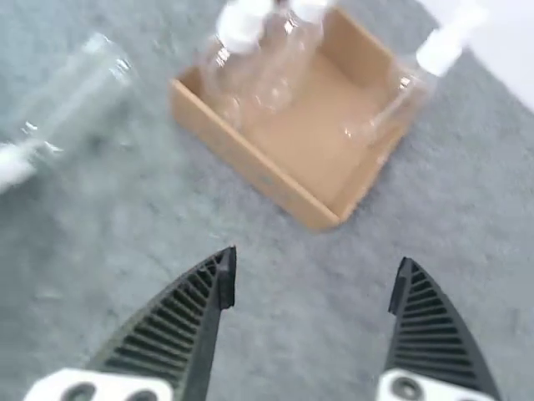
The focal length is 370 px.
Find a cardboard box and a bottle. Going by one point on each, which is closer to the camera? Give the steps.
Cardboard box: pixel (299, 158), depth ≈ 33.0 cm
Bottle: pixel (56, 117), depth ≈ 29.2 cm
Depths: 29.2 < 33.0
Closer: bottle
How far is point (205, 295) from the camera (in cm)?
11.5
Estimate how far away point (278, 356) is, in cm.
29.1
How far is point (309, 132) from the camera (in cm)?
33.8
